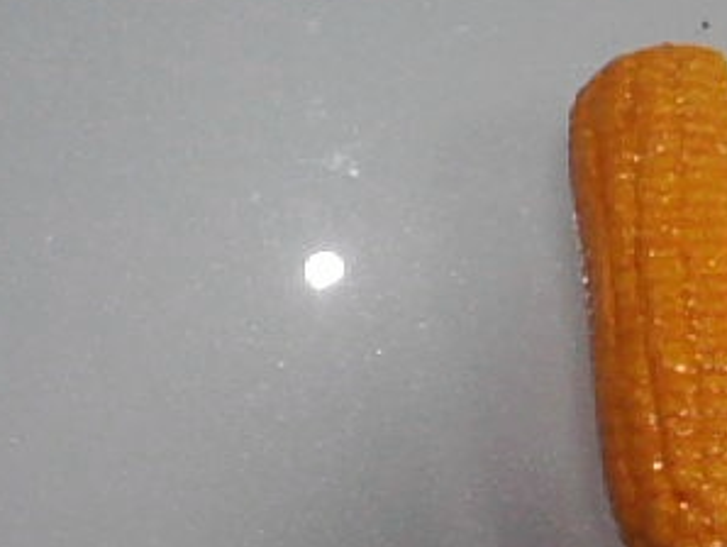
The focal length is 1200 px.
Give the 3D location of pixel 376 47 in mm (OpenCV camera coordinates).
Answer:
(4, -65, 356)

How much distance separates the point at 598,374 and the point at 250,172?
0.424ft

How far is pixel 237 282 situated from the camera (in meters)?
0.327

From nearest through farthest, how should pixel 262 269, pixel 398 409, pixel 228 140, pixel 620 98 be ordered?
pixel 620 98 < pixel 398 409 < pixel 262 269 < pixel 228 140

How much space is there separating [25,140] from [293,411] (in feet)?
0.408

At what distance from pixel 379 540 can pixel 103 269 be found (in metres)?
0.112

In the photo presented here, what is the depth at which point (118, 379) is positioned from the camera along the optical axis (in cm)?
32.1

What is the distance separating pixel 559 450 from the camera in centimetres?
28.3

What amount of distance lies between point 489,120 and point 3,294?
14.0 cm

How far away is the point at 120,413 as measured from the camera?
0.315 m

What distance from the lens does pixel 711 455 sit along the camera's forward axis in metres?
0.235

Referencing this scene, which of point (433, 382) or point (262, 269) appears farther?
point (262, 269)

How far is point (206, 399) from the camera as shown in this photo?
1.023ft

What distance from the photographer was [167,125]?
1.178 ft

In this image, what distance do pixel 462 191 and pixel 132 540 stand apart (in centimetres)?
12.3

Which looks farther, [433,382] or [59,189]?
[59,189]

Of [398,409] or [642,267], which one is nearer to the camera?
[642,267]

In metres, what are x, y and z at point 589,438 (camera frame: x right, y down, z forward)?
(0.054, 0.039, 0.283)

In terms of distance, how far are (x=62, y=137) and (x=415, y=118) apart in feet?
0.340

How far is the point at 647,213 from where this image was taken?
0.261 meters

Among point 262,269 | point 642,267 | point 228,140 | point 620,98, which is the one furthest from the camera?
point 228,140

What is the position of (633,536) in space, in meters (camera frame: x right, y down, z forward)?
(0.055, 0.054, 0.241)

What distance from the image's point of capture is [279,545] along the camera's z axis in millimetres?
288
